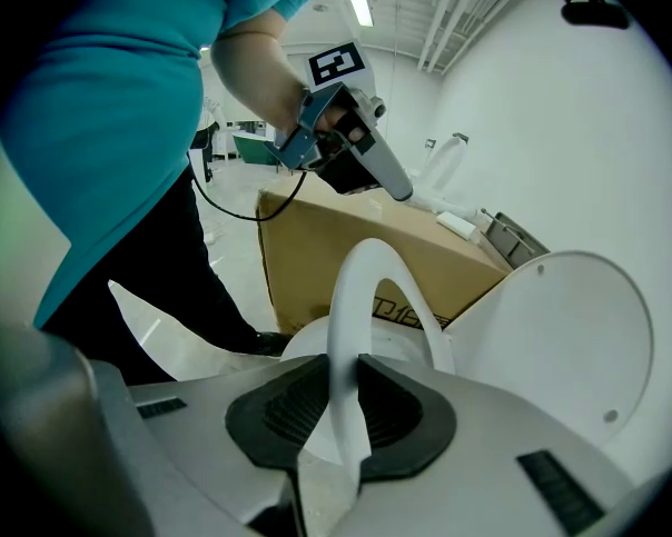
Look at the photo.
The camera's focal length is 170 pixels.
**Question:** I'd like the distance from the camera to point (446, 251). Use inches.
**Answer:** That's 11.6 in.

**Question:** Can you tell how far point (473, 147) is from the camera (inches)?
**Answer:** It's roughly 33.9 in from the lens.

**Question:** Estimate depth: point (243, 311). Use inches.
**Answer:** Point (243, 311) sits about 32.2 in away.

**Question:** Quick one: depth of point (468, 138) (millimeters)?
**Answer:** Looks like 930 mm.

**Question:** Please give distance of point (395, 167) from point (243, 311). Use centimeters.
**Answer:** Estimated: 93.0 cm.

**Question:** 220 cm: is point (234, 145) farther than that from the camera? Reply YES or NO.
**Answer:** YES.

